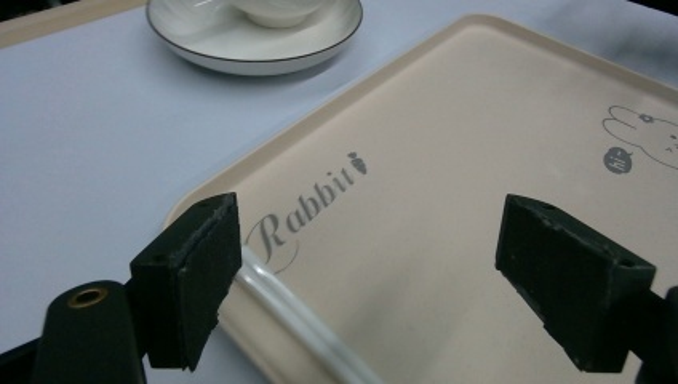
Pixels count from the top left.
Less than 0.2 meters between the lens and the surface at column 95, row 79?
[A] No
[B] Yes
A
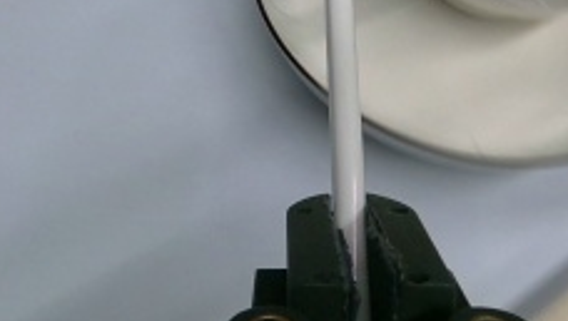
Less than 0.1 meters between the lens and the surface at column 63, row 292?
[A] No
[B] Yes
A
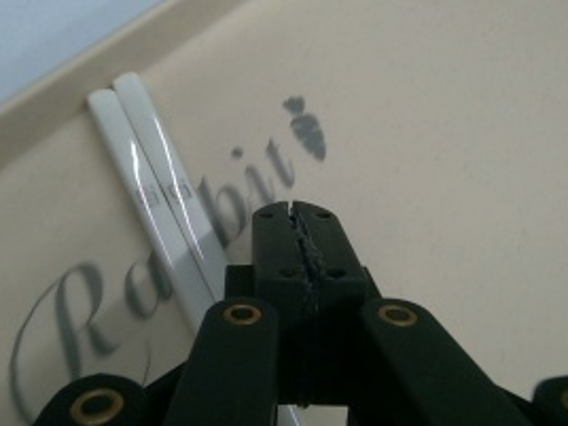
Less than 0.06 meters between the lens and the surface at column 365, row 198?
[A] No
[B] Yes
A
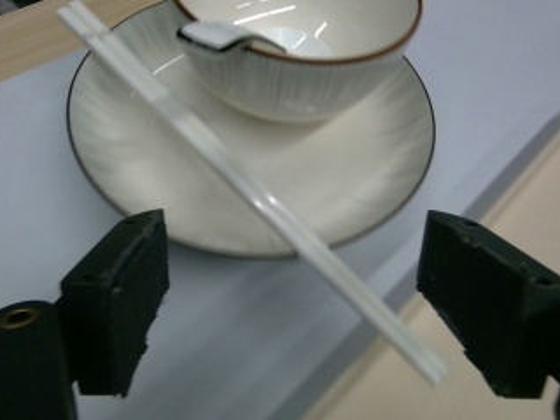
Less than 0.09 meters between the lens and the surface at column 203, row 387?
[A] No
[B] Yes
A
